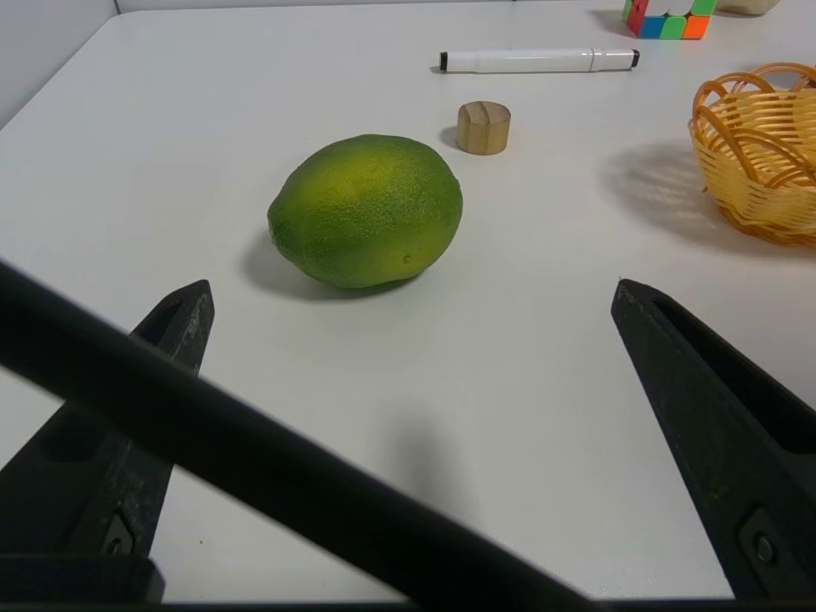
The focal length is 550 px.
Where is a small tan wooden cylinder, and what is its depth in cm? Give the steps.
Position in the image: (484, 116)
Edge pixels: (458, 126), (509, 129)
Size in the image = sqrt((509 - 458)^2 + (129 - 126)^2) = 51 px
Actual size: about 3.0 cm
Distance from the camera = focal length * actual size / size in the image = 550 * 3.0 / 51 = 32.4 cm
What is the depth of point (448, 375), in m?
0.216
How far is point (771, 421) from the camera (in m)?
0.082
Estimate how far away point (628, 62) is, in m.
0.413
